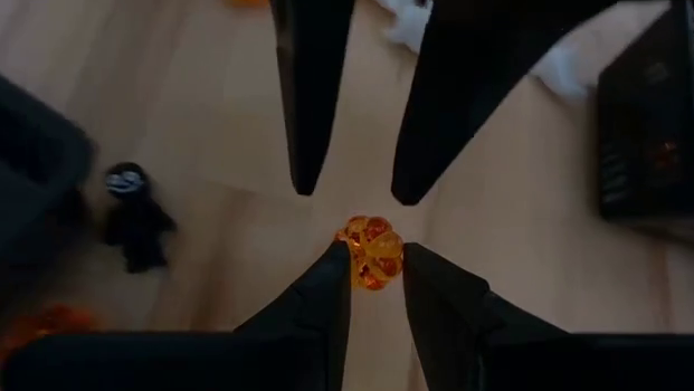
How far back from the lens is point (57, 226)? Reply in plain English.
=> The camera is separated from point (57, 226) by 0.106 m.
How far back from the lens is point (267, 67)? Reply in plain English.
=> The camera is separated from point (267, 67) by 0.150 m.
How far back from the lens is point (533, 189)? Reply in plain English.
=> The camera is separated from point (533, 189) by 0.173 m.
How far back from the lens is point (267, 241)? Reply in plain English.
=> The camera is separated from point (267, 241) by 0.133 m.
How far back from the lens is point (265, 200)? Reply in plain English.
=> The camera is separated from point (265, 200) by 0.136 m.
